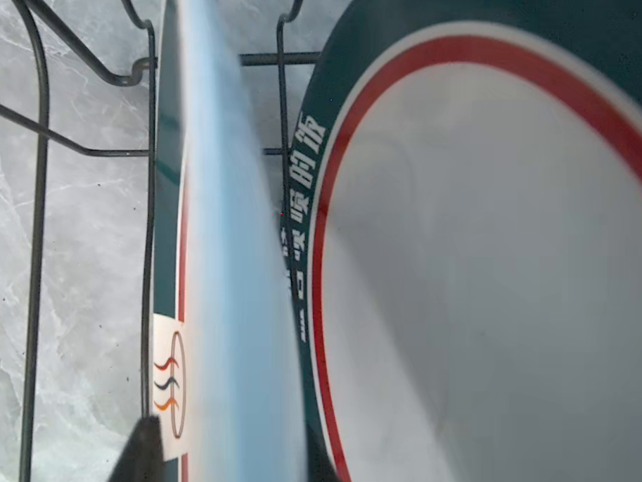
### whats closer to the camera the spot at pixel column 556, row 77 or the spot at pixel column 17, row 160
the spot at pixel column 556, row 77

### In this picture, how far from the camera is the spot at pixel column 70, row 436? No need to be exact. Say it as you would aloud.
nineteen centimetres

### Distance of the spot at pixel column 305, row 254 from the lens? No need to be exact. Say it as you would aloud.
nineteen centimetres

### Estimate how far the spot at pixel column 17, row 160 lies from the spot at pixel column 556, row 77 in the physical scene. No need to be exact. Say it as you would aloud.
twenty-one centimetres

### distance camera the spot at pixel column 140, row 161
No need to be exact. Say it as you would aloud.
twenty centimetres

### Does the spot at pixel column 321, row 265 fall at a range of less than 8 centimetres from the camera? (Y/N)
N

